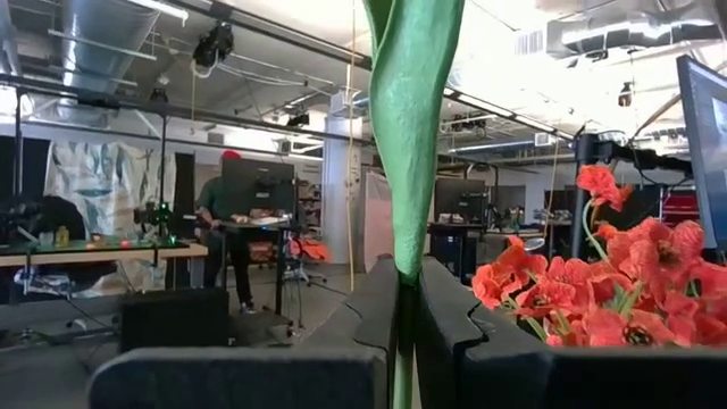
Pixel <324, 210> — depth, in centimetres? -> Approximately 555.1 cm.
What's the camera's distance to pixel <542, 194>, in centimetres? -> Roughly 486.4 cm.
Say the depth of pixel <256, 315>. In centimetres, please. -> 327.9 cm.
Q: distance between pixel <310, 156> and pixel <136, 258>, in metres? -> Close to 3.431 m.
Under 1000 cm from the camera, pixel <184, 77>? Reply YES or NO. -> YES
